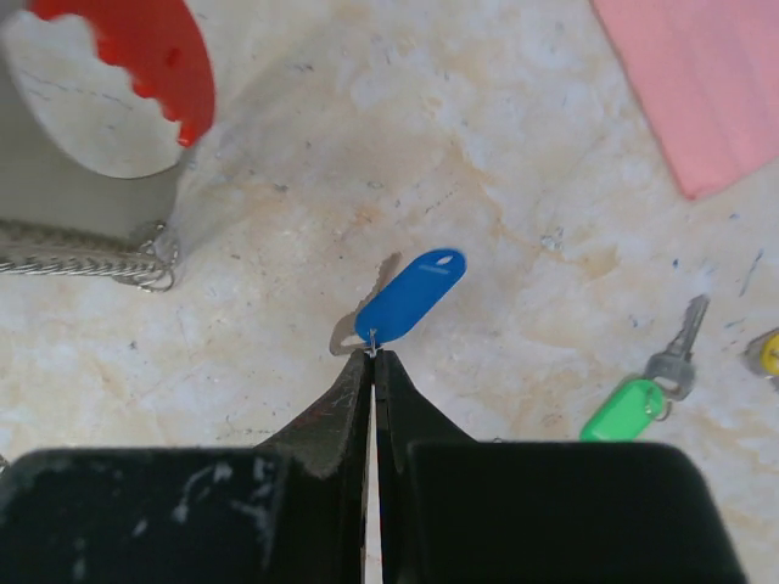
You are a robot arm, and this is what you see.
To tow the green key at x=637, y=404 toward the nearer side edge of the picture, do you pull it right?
Yes.
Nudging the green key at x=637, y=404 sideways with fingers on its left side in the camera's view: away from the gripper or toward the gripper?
Away from the gripper.
